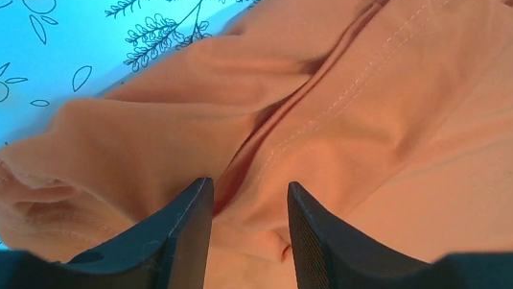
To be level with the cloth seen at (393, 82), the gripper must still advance 52 millimeters.
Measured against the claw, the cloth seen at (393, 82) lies right.
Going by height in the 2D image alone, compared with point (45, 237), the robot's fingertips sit higher.
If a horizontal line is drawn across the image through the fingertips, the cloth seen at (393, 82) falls above it.
